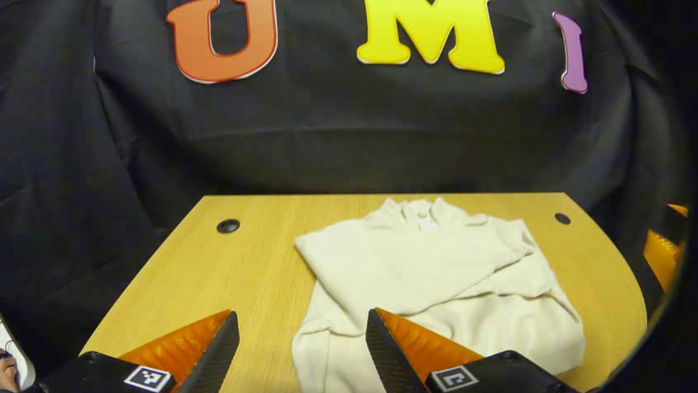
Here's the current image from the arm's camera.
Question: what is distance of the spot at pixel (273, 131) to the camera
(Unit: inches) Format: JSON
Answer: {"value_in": 19.7}

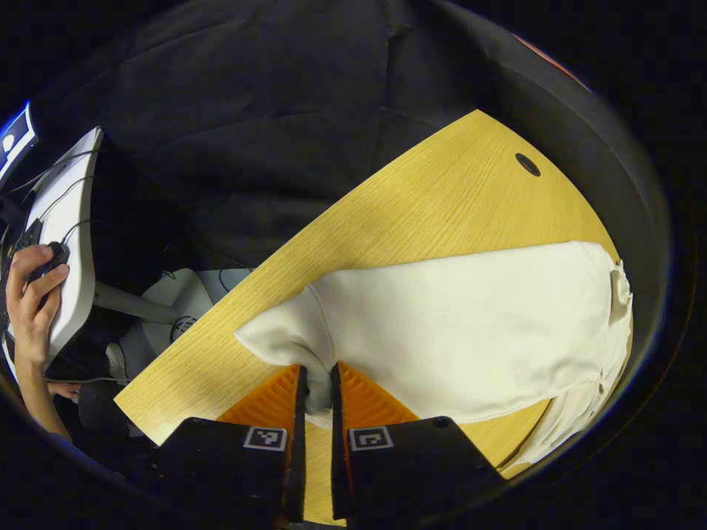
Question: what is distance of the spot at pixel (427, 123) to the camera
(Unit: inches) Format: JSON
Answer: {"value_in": 21.4}

